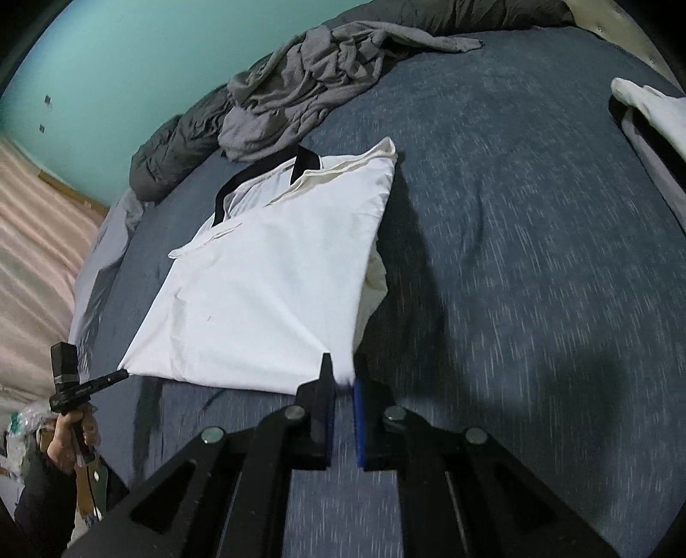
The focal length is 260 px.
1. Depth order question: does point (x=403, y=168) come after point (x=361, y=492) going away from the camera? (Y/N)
Y
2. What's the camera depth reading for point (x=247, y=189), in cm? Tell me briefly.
Somewhere near 45.4 cm.
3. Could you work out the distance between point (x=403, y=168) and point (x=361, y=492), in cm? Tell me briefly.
Approximately 34.0 cm.
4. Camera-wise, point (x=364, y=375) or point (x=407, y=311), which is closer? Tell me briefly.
Point (x=364, y=375), by the look of it.
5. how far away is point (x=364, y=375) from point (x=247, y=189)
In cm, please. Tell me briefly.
Looks like 46.2 cm.
